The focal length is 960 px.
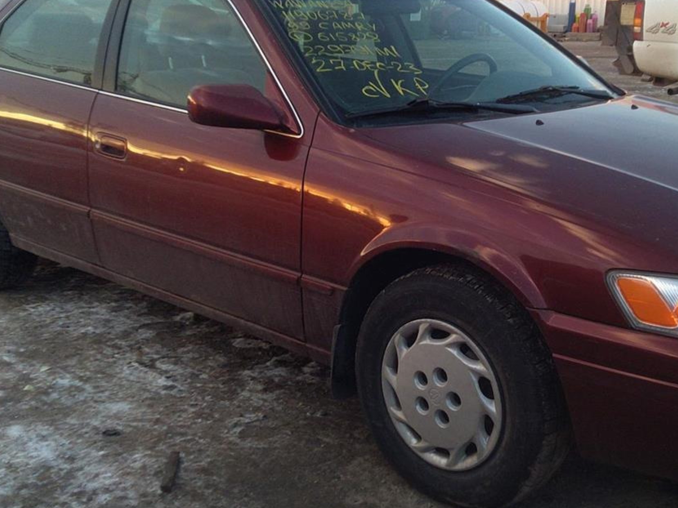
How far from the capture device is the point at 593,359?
7.72ft

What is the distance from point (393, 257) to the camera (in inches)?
111

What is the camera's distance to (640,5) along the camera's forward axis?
952cm

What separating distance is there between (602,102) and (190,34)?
154 centimetres

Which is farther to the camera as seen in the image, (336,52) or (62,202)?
(62,202)

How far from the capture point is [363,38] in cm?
336

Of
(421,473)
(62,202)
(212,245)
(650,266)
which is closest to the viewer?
(650,266)

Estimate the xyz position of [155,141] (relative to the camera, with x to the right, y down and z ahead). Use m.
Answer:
(-0.64, -0.40, 3.47)

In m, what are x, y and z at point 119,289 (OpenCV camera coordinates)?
(-1.04, 0.17, 4.76)

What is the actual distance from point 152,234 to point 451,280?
4.57ft

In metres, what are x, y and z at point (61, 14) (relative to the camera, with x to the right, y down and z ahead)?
(-1.15, -1.01, 4.15)

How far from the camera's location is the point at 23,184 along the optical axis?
416 cm

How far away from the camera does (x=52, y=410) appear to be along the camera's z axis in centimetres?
347

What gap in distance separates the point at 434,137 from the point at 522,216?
51cm

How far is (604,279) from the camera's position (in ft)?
7.64

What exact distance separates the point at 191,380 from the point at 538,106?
1642 mm

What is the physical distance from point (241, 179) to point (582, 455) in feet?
4.58

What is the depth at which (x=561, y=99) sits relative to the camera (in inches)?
138

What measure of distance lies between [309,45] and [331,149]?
0.50 metres

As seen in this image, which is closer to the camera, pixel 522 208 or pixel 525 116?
pixel 522 208

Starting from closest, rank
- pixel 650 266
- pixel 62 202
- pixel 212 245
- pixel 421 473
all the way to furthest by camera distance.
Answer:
pixel 650 266 < pixel 421 473 < pixel 212 245 < pixel 62 202

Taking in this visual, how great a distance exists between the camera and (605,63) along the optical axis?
1926 cm

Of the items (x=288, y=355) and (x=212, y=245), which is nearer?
(x=212, y=245)
